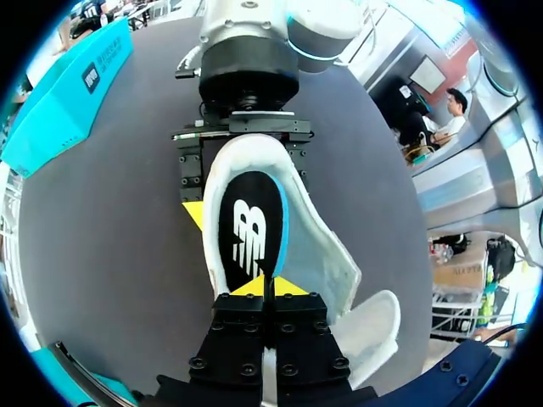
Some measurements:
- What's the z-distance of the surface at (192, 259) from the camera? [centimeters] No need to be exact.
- 18 cm or so.
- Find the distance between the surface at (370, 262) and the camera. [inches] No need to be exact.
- 9 in from the camera.
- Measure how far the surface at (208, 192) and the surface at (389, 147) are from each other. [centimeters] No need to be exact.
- Best guess: 39 cm.
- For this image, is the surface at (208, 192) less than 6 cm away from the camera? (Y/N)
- N.
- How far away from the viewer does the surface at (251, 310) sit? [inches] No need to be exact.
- Its depth is about 3 in.
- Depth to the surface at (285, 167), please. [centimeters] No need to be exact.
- About 13 cm from the camera.
